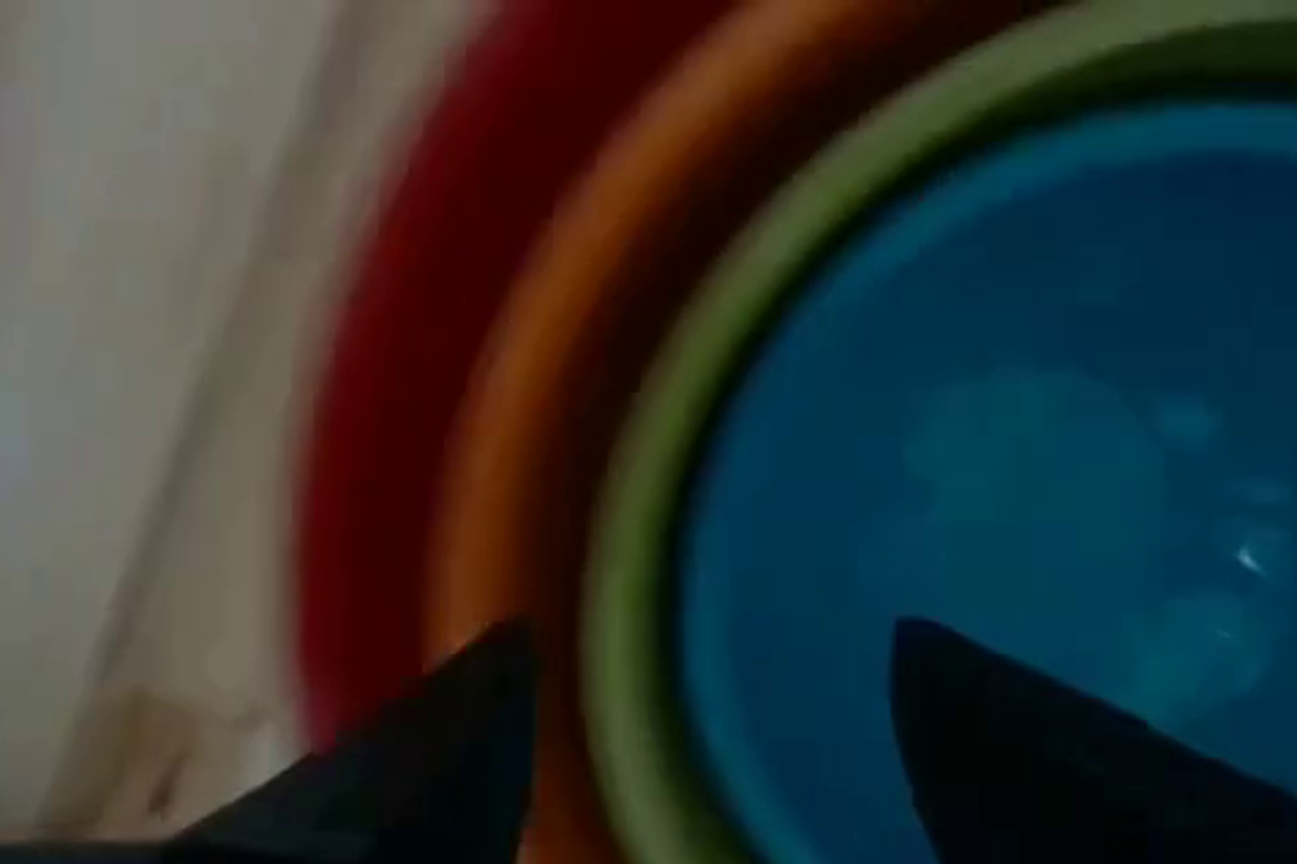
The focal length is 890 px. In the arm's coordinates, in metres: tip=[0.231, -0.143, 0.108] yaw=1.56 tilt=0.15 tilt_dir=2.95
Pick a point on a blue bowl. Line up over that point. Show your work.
Blue bowl: pixel (1132, 464)
Spot straight below the gripper: (706, 582)
Gap right in the image ≈ 0.083 m
Gap up in the image ≈ 0.014 m
Image right, in the arm's axes = (cos(yaw), sin(yaw)) = (cos(1.56), sin(1.56)) = (0.011, 1.000)
Image up, in the arm's axes = (-sin(yaw), cos(yaw)) = (-1.000, 0.011)
Move = gap right × image right + gap up × image up = 0.083 × (0.011, 1.000) + 0.014 × (-1.000, 0.011) = (-0.013, 0.083) m
New position = tip + move = (0.231, -0.143) + (-0.013, 0.083) = (0.218, -0.060) m
Distance to move = √((-0.013)² + 0.083²) = 0.084 m
Lined up already (within 0.02 m)? 0.084 ≥ 0.02, so no
